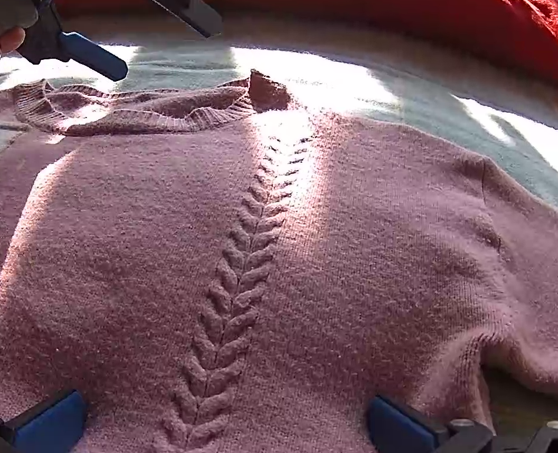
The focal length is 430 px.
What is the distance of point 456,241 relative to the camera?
19.2 cm

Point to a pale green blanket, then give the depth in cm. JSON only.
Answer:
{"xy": [448, 107], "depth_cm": 35.9}

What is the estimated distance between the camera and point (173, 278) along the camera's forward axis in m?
0.164

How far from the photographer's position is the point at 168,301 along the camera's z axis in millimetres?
155

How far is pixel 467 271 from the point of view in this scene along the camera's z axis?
17.5 cm

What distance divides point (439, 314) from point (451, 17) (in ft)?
1.564

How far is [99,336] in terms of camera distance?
5.58 inches

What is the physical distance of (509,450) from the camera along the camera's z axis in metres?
0.075

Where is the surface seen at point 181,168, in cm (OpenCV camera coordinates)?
(-4.9, -3.0, 22.1)

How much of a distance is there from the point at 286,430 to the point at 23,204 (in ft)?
0.549

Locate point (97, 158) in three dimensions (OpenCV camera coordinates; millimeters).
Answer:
(-100, -41, 230)

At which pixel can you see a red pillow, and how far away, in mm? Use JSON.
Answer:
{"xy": [448, 2], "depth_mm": 478}

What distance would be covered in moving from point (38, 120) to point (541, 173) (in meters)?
0.375

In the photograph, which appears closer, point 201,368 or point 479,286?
point 201,368

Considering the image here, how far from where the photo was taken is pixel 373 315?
15.8 centimetres

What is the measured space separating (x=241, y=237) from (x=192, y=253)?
21 mm

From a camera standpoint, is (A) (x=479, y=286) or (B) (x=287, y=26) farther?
(B) (x=287, y=26)

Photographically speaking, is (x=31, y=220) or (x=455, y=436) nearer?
(x=455, y=436)

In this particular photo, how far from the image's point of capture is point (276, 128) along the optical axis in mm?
260
